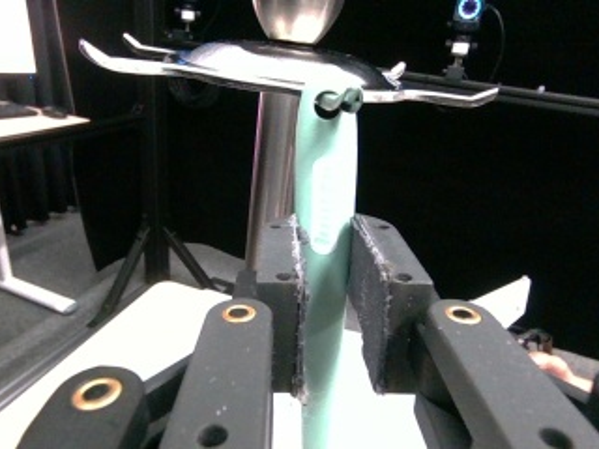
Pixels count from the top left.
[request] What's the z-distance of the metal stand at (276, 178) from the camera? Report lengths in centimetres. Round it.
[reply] Estimated at 18 centimetres.
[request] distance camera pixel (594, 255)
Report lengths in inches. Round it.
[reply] 48 inches.
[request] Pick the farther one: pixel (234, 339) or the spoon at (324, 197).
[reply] The spoon at (324, 197) is the more distant one.
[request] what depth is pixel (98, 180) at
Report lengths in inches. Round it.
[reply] That's 60 inches.
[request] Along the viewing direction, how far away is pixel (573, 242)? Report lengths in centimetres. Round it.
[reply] Roughly 123 centimetres.
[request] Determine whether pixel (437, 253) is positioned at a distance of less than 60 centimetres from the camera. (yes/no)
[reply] No.
